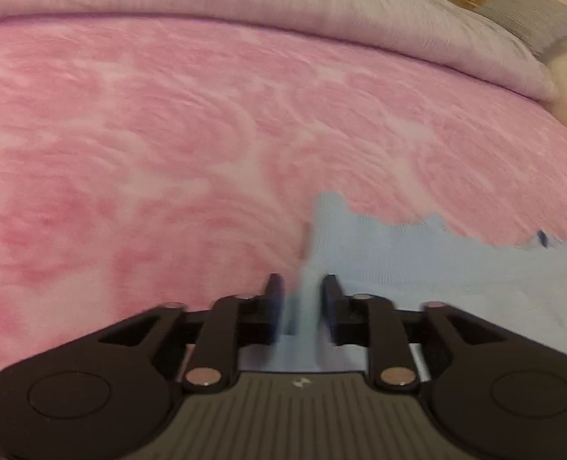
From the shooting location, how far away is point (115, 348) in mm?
68

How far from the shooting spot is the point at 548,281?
218mm

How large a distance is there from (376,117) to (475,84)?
0.54 metres

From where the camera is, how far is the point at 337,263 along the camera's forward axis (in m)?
0.18

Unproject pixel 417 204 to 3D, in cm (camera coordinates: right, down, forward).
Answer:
(11.3, -2.1, 26.4)

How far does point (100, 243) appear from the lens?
6.36 inches

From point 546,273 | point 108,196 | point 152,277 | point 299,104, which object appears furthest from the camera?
point 299,104

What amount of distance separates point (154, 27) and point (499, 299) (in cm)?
50.7

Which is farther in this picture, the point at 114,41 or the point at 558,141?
the point at 558,141

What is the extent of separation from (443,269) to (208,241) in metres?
0.15

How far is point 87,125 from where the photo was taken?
0.719 feet

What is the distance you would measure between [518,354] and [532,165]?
53.1 cm

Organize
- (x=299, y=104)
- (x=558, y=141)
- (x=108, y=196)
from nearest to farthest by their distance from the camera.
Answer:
1. (x=108, y=196)
2. (x=299, y=104)
3. (x=558, y=141)

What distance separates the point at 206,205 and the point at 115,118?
0.12 metres

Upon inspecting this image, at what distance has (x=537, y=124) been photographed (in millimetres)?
646

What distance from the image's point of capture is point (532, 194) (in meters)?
0.36

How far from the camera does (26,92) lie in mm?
225

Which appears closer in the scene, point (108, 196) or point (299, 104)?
point (108, 196)

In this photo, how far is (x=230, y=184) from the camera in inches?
8.60

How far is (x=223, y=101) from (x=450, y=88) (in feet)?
1.61

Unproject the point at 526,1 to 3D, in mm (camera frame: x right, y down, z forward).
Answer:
(929, -860, 784)

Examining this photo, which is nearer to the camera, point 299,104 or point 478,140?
point 299,104

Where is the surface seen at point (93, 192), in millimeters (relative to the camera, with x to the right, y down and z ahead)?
(-118, -21, 181)
